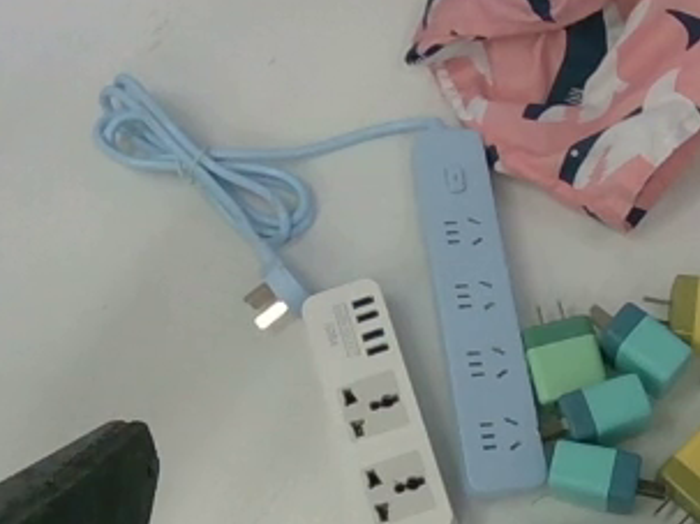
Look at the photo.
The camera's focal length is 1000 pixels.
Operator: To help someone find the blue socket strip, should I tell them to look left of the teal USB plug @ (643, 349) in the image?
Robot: yes
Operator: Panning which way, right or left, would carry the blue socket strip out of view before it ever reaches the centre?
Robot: left
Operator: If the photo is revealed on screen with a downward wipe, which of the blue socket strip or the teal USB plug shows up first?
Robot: the teal USB plug
